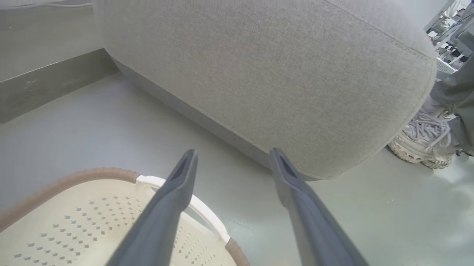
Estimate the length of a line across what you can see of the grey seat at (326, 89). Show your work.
Real size ≈ 47.0 cm
Opposite edges: (144, 89), (430, 89)
Apparent size = 430 - 144 = 286 px
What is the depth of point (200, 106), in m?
0.32
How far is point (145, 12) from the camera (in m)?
0.26
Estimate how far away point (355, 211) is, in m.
0.45
